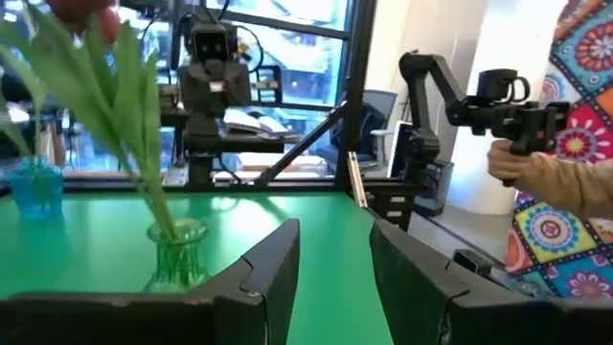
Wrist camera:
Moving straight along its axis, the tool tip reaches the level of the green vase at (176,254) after 5.3 inches.
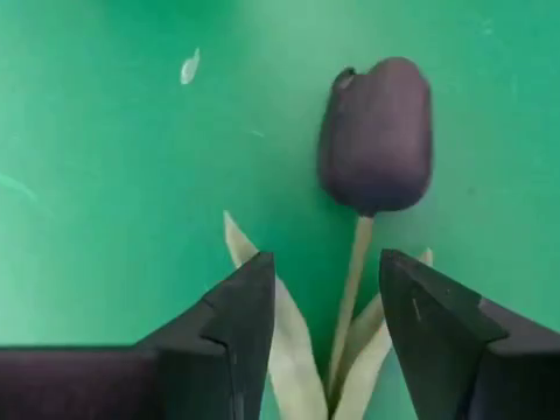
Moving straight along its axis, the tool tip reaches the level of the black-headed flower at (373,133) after 0.5 inches.
